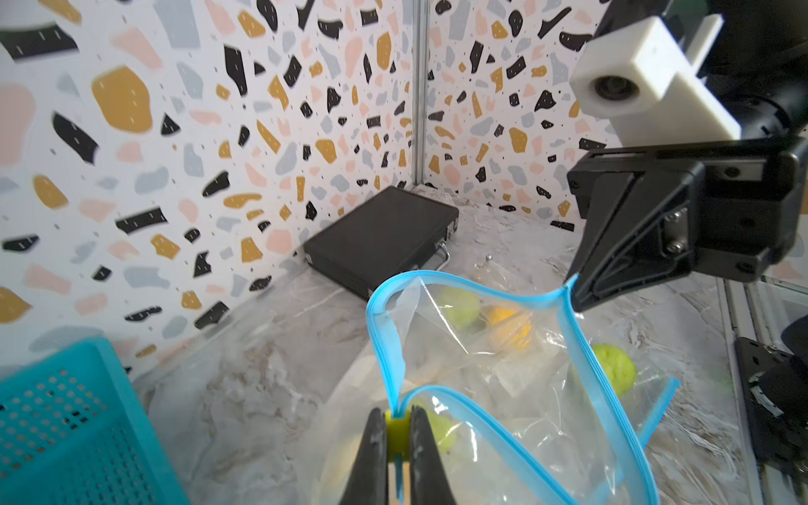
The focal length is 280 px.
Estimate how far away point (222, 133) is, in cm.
43.2
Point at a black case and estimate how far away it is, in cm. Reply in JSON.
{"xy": [385, 239], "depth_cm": 56.9}
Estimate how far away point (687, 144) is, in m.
0.159
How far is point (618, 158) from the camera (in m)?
0.185
